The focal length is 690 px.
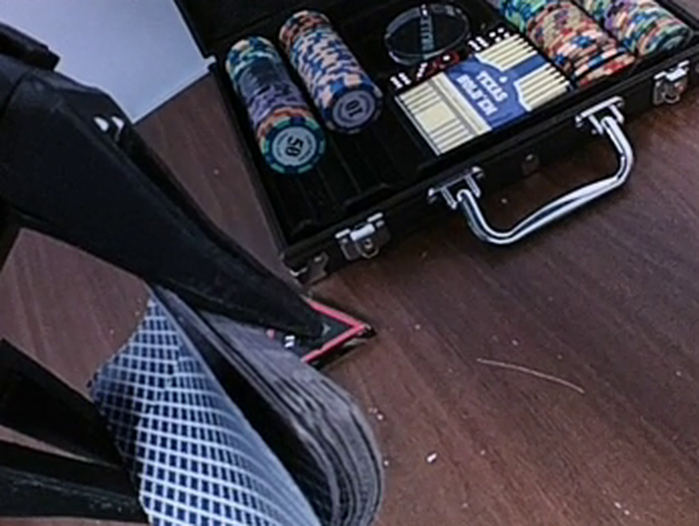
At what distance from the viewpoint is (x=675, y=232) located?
0.34m

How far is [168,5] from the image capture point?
1.795ft

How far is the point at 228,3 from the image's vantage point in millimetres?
476

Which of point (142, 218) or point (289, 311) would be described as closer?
point (142, 218)

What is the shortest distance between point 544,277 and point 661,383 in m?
0.08

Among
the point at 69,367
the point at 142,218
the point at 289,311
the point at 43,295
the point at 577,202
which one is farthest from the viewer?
the point at 43,295

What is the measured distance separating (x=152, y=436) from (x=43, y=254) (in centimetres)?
38.0

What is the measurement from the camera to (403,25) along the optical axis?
478 millimetres

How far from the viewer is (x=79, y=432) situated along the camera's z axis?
6.23 inches

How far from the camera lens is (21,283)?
46.1cm

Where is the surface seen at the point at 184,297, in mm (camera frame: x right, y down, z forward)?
(-31, 7, 127)

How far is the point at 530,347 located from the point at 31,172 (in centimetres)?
26.9

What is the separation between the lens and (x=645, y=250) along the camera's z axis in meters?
0.34

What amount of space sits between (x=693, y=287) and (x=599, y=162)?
9.6 centimetres

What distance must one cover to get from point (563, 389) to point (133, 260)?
9.61 inches

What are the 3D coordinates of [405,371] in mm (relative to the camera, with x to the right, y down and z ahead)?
(28, 54, 340)

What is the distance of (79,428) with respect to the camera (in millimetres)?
159

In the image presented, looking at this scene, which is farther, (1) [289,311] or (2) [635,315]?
(2) [635,315]

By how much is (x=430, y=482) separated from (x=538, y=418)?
0.06m

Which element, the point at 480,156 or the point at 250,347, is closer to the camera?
the point at 250,347

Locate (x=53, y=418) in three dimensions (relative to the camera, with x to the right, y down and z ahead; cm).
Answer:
(-7.4, 4.0, 15.8)

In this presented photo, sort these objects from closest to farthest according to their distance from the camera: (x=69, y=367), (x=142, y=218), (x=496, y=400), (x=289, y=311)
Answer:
1. (x=142, y=218)
2. (x=289, y=311)
3. (x=496, y=400)
4. (x=69, y=367)

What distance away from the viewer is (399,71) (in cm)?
44.2
